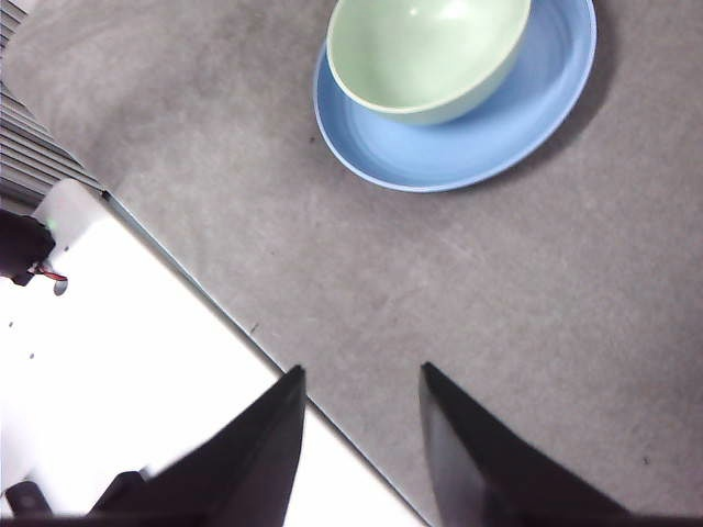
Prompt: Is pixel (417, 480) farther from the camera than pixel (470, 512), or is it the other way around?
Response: Comparing pixel (417, 480) with pixel (470, 512), the object at greater depth is pixel (417, 480).

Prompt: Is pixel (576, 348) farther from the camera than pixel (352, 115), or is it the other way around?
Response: Comparing pixel (576, 348) with pixel (352, 115), the object at greater depth is pixel (352, 115).

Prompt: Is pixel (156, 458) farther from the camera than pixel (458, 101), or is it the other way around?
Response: Comparing pixel (156, 458) with pixel (458, 101), the object at greater depth is pixel (156, 458).

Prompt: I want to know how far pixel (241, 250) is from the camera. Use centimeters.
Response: The z-distance from the camera to pixel (241, 250) is 40.6 cm.

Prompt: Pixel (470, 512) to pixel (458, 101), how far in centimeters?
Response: The 3D distance between pixel (470, 512) and pixel (458, 101) comes to 26.8 cm.

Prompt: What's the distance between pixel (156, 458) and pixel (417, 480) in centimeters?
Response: The direct distance between pixel (156, 458) and pixel (417, 480) works out to 20.6 cm.

